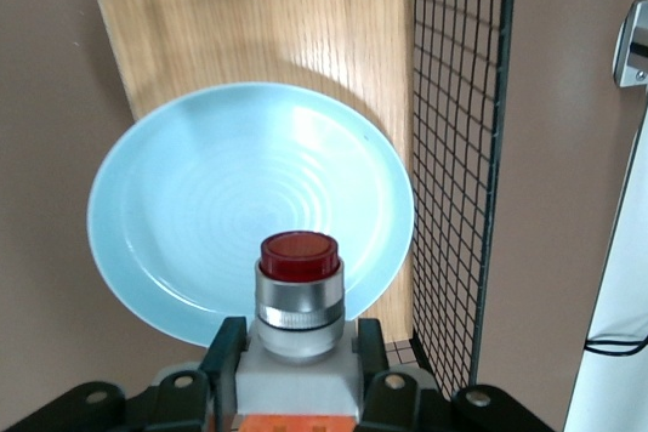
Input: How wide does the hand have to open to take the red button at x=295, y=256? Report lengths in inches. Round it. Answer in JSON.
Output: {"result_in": 1}
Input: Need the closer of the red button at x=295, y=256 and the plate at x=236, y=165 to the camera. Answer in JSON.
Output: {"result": "red button"}
